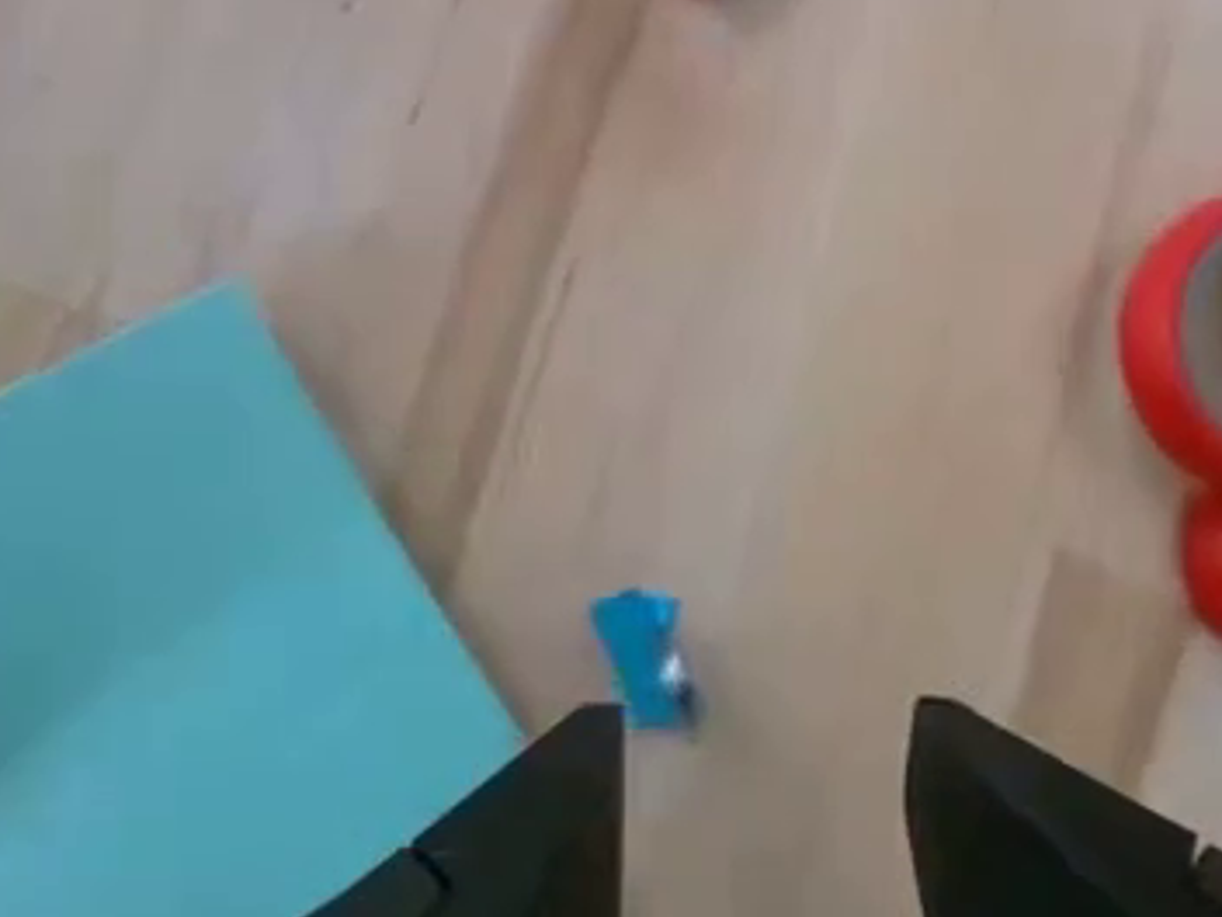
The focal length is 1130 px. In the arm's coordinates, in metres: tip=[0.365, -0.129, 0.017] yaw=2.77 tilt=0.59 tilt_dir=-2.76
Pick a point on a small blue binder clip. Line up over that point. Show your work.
Small blue binder clip: pixel (647, 665)
Going straight down, the gripper lands at: (664, 733)
Offset right in the picture ≈ -0.003 m
Offset up in the picture ≈ 0.008 m
Picture right, in the arm's axes = (cos(yaw), sin(yaw)) = (cos(2.77), sin(2.77)) = (-0.932, 0.363)
Picture up, in the arm's axes = (-sin(yaw), cos(yaw)) = (-0.363, -0.932)
Move = offset right × picture right + offset up × picture up = -0.003 × (-0.932, 0.363) + 0.008 × (-0.363, -0.932) = (0.000, -0.009) m
Goal = tip + move = (0.365, -0.129) + (0.000, -0.009) = (0.365, -0.138) m
Distance to move = √(0.000² + (-0.009)²) = 0.009 m
Lined up before the move (within 0.02 m)? 0.009 < 0.02, so yes
